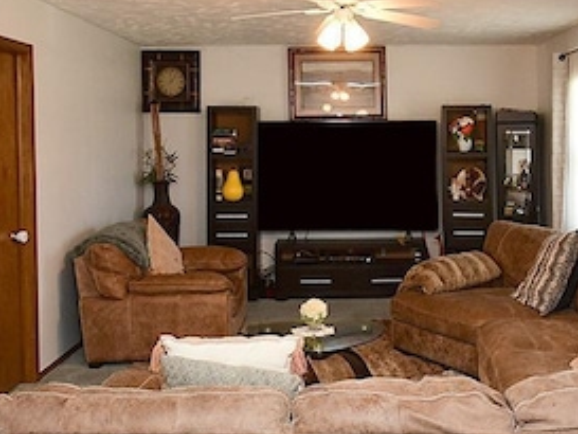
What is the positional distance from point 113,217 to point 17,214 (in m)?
1.90

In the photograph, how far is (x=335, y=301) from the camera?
7703 mm

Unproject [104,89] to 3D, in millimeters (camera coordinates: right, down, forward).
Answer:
(-1469, -1021, 6910)

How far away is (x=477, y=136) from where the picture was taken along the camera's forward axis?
780cm

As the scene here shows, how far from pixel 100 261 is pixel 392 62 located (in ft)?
12.2

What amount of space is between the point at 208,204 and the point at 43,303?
264cm

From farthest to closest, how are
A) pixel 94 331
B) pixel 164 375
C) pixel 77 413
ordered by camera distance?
pixel 94 331 → pixel 164 375 → pixel 77 413

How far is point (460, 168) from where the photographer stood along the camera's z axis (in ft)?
25.7

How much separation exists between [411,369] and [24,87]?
298 centimetres

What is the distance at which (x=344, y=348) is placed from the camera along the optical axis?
4.51m

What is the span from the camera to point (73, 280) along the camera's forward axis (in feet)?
20.1

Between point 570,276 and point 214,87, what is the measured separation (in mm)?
4271

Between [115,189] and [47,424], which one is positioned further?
[115,189]

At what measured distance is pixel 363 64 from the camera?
8.09 m

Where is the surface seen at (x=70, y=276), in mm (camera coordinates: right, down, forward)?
(-1530, 420, 6083)

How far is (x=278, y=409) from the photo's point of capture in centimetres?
228

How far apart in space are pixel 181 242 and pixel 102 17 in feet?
8.66

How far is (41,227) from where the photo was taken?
5500 millimetres

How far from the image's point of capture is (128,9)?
5.83m

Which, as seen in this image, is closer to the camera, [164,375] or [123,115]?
[164,375]

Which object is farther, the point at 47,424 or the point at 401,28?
the point at 401,28

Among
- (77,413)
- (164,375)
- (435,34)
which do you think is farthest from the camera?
(435,34)

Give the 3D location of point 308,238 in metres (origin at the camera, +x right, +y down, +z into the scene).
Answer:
(0.20, 0.21, 8.23)
